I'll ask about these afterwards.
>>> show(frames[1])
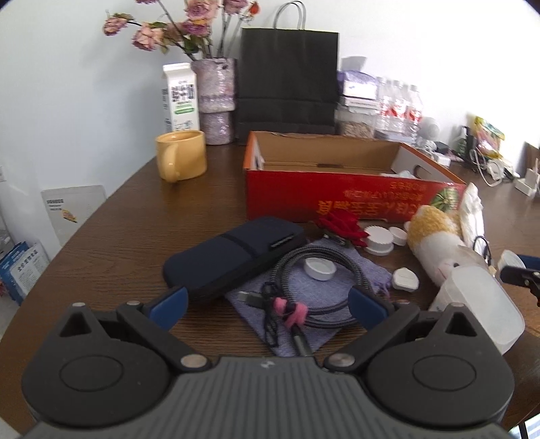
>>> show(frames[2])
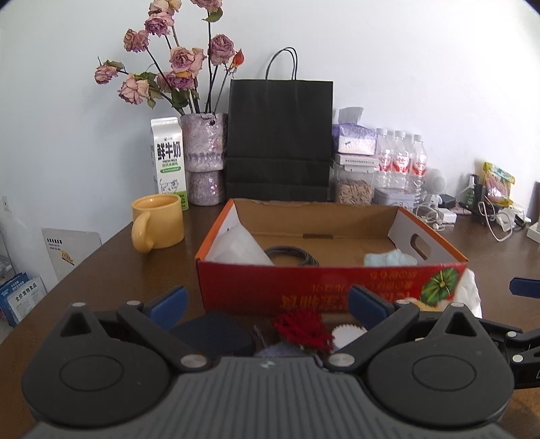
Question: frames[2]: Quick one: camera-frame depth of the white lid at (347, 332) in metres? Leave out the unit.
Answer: 0.224

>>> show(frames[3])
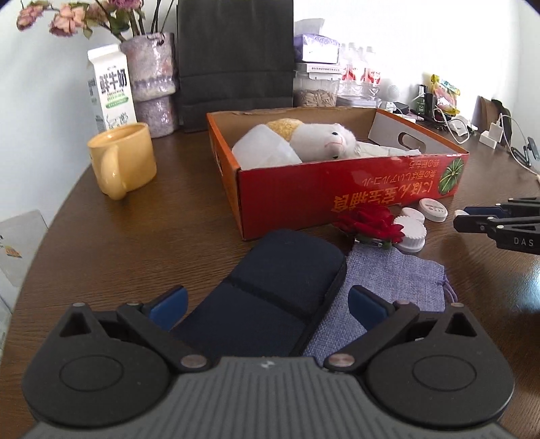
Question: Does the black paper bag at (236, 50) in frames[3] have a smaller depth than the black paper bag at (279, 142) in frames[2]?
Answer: yep

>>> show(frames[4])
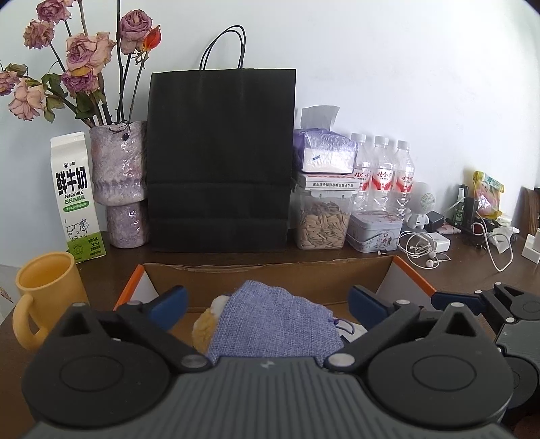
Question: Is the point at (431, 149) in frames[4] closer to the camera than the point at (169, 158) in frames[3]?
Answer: nope

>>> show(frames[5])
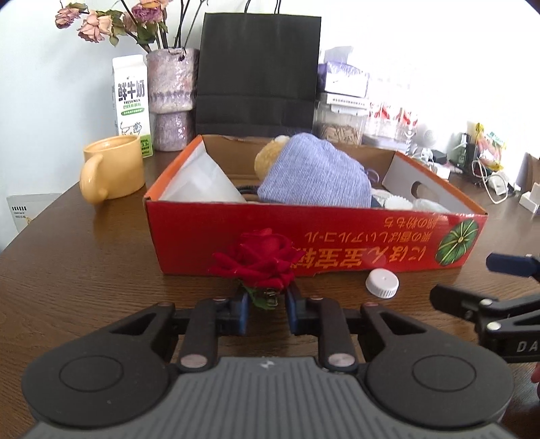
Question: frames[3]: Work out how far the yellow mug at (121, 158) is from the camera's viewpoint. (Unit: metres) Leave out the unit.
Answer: 0.276

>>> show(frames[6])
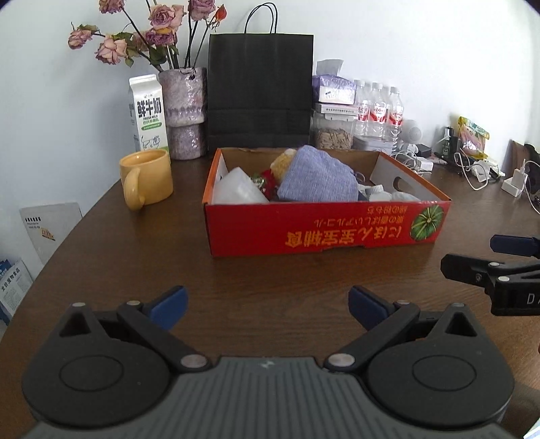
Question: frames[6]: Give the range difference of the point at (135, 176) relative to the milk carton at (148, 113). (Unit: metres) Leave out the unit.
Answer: -0.141

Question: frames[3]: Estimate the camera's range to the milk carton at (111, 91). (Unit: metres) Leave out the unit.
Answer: 0.363

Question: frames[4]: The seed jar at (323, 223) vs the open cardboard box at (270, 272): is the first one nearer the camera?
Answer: nope

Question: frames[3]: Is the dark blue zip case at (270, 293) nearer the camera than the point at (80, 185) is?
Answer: yep

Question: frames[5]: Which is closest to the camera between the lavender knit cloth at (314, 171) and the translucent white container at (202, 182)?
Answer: translucent white container

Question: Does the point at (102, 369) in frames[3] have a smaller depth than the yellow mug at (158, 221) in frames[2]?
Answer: yep

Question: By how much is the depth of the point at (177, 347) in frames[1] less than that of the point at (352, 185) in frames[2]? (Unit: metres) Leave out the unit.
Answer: 0.532

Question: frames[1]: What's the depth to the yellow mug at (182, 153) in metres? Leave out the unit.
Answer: 0.411

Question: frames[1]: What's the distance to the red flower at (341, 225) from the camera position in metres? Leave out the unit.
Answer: 0.255

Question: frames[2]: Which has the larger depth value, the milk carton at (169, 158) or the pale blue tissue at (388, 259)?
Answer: milk carton

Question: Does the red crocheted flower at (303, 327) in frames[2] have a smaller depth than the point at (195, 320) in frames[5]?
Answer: nope

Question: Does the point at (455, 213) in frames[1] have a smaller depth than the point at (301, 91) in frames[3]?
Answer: yep

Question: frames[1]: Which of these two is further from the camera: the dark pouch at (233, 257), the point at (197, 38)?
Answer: point at (197, 38)

